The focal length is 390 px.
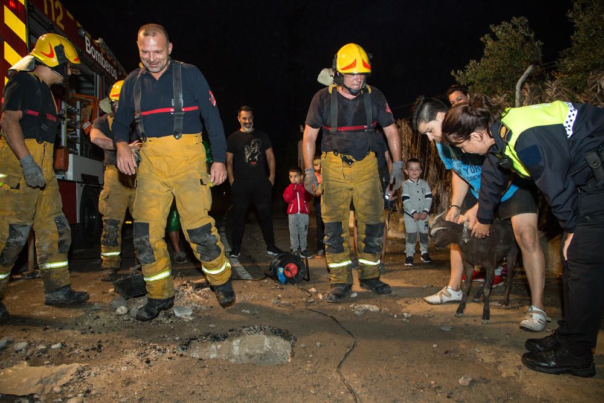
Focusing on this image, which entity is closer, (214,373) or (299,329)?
(214,373)

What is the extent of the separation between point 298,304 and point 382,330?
985 millimetres

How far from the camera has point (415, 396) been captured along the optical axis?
7.49ft

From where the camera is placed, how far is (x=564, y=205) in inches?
92.1

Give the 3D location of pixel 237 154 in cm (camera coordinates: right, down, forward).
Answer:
(-104, -75, 633)

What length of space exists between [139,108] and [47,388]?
2.16 metres

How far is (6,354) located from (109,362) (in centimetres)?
78

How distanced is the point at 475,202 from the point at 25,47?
5459 millimetres

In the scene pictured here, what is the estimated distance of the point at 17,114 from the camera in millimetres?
3533

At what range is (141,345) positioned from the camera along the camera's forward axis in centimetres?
295

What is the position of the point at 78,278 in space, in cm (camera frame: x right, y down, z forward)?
(-281, 96, 494)

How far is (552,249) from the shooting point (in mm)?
5047

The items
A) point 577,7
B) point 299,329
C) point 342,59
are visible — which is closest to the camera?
point 299,329

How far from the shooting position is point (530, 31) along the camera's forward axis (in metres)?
6.72

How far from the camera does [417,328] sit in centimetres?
327

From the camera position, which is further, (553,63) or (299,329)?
(553,63)

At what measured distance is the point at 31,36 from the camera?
5234mm

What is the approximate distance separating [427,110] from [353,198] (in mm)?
1279

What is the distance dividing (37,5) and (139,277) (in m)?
3.89

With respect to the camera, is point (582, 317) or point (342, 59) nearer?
point (582, 317)

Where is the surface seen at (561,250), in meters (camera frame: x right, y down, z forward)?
(1.74, 0.33, 2.64)

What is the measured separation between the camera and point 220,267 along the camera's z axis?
137 inches

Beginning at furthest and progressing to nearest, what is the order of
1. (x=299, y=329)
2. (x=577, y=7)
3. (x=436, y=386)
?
(x=577, y=7)
(x=299, y=329)
(x=436, y=386)
